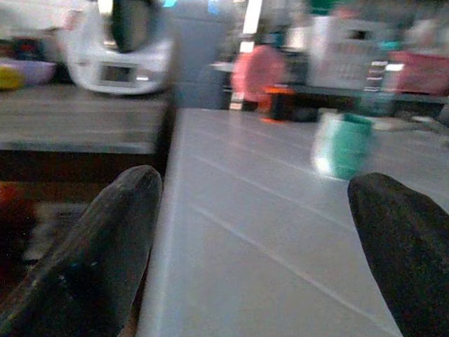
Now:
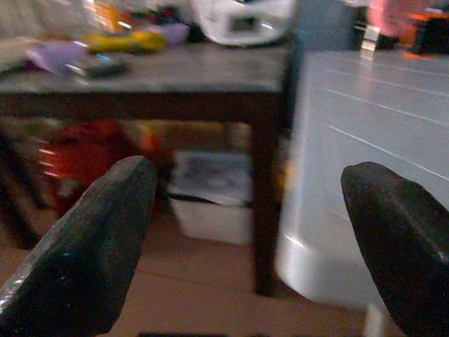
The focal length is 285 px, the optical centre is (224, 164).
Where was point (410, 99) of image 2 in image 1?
[266, 170]
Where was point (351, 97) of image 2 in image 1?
[218, 167]
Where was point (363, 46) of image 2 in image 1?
[231, 107]
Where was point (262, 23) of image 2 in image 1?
[138, 74]
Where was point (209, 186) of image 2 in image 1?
hidden
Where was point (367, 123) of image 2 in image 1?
[230, 202]
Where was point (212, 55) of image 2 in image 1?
[81, 102]
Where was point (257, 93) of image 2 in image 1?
[128, 155]
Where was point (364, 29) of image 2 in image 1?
[231, 91]
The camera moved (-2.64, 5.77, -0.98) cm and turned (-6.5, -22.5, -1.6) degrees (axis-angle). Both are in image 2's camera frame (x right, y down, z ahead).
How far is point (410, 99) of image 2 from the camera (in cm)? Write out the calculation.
Same point in image 1: (266, 170)
Lens distortion: small
With the camera's turn undone = (266, 170) rotated by (6.5, 22.5, 1.6) degrees = (395, 139)
Parallax in y = 139 - 99 = 40 px
Pixels from centre = 139 - 164 = -25 px
Depth = (focal length * move down - pixels from centre * move ahead) / parallax = (285 * 5.77 - (-25) * (-0.98)) / 40 = (1644.45 - 24.5) / 40 = 1619.95 / 40 = 40.5 cm
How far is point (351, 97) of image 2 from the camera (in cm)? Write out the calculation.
Same point in image 1: (218, 167)
Lens distortion: small
With the camera's turn undone = (218, 167) rotated by (6.5, 22.5, 1.6) degrees = (336, 135)
Parallax in y = 135 - 97 = 38 px
Pixels from centre = 135 - 164 = -29 px
Depth = (focal length * move down - pixels from centre * move ahead) / parallax = (285 * 5.77 - (-29) * (-0.98)) / 38 = (1644.45 - 28.42) / 38 = 1616.03 / 38 = 42.5 cm
